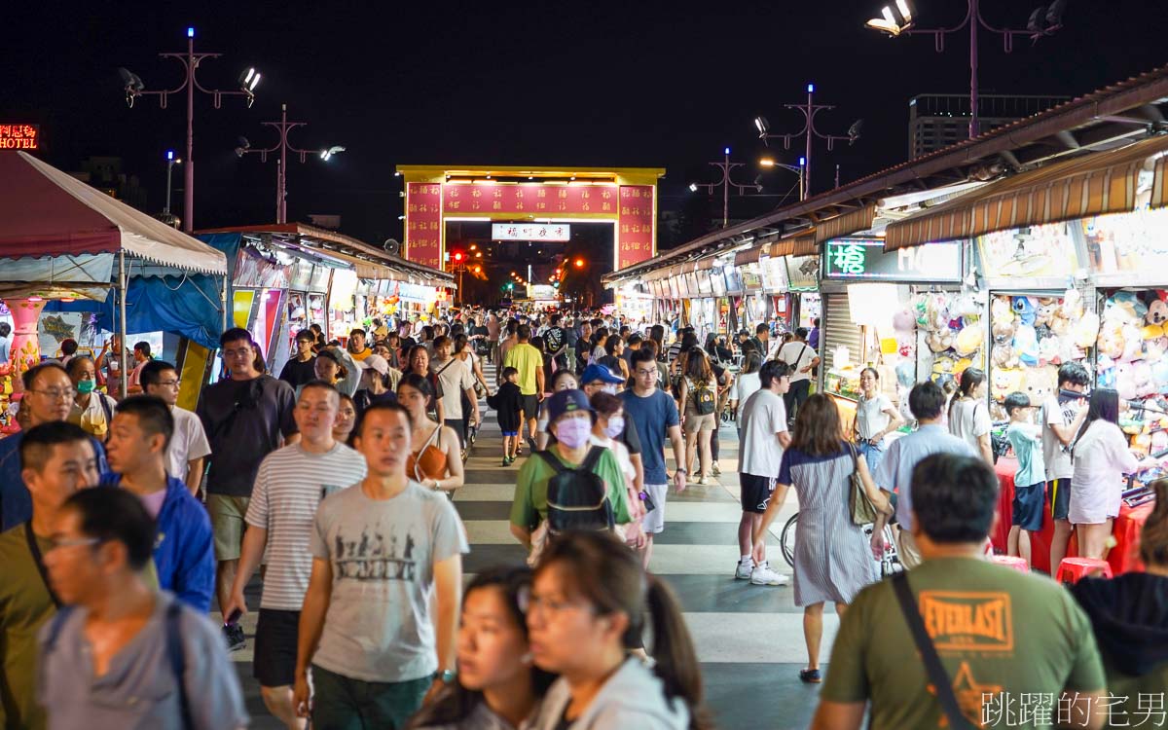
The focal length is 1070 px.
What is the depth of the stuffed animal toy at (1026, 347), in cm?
989.1
